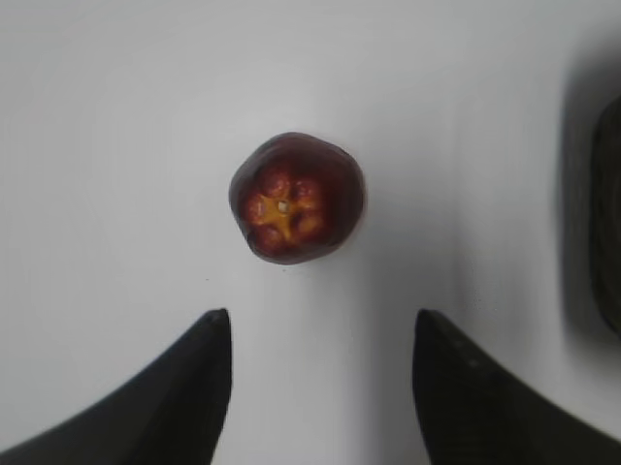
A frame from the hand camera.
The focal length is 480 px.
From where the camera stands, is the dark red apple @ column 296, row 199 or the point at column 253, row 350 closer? The dark red apple @ column 296, row 199
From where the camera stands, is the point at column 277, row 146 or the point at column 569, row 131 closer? The point at column 277, row 146
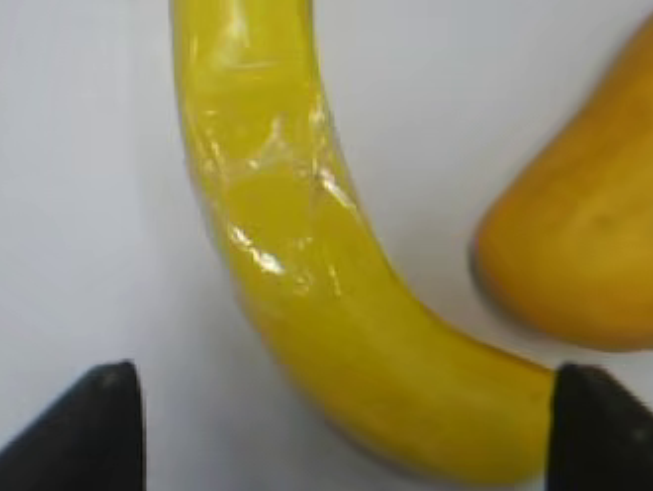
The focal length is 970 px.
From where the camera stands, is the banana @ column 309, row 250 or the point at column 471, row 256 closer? The banana @ column 309, row 250
